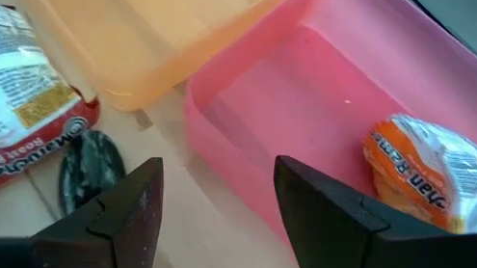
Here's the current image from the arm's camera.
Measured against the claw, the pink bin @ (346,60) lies right.
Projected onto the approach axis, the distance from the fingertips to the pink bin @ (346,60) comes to 19.2 centimetres.
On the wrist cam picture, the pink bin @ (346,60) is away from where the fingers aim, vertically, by 0.7 centimetres up.
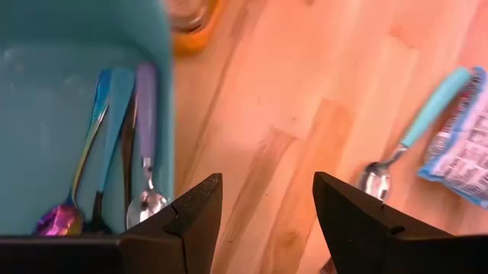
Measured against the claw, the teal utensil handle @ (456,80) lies right.
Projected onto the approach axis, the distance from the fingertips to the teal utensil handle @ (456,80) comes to 16.9 centimetres.
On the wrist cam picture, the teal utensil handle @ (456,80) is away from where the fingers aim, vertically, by 2.6 centimetres up.
